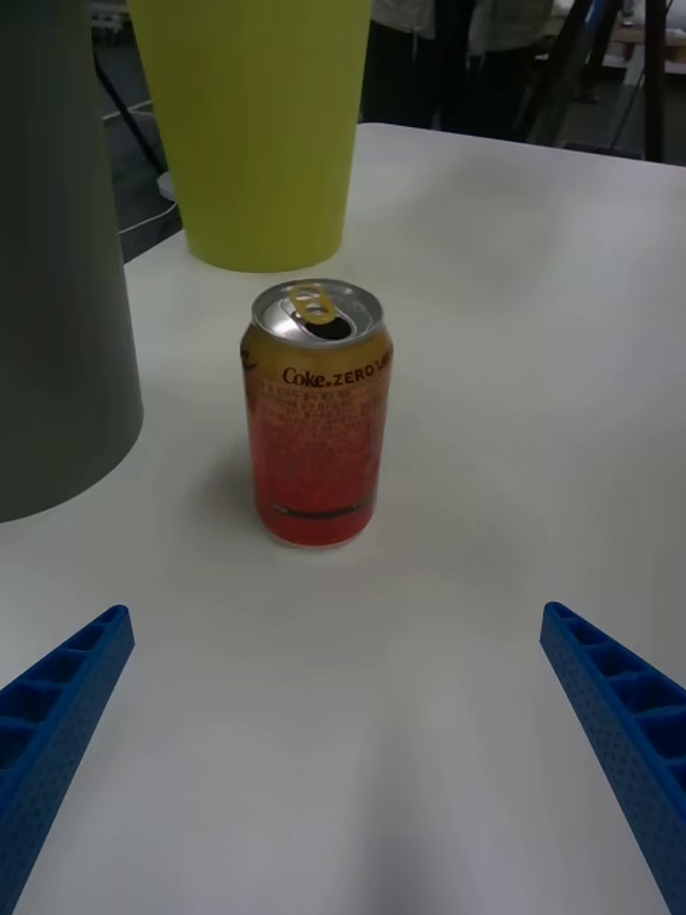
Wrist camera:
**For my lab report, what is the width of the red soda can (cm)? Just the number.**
6.2

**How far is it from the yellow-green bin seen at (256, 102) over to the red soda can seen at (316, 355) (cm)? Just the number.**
31.3

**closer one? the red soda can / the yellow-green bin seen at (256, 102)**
red soda can

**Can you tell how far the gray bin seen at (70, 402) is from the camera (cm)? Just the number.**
28.8

